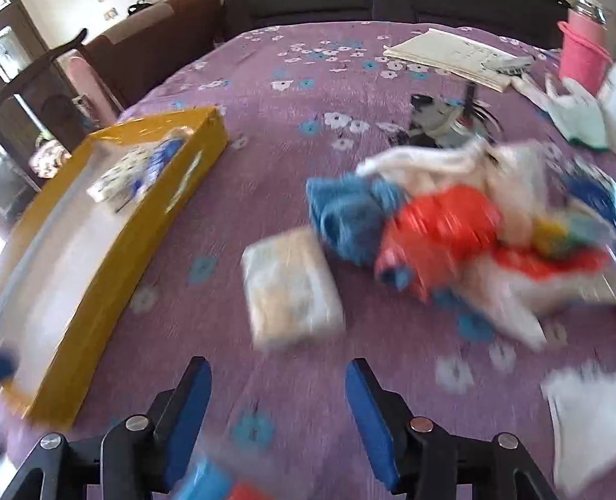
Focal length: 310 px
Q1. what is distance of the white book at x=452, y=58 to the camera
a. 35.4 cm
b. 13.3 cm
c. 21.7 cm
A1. a

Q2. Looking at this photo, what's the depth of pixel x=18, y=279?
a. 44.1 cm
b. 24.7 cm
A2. b

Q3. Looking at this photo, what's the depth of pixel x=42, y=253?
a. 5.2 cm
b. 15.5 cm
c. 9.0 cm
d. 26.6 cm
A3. d

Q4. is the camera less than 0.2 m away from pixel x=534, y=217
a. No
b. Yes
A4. b

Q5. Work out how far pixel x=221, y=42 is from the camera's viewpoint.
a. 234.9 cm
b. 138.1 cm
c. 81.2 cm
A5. b

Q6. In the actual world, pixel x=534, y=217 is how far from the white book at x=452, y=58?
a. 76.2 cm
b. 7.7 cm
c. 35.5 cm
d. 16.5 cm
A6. c

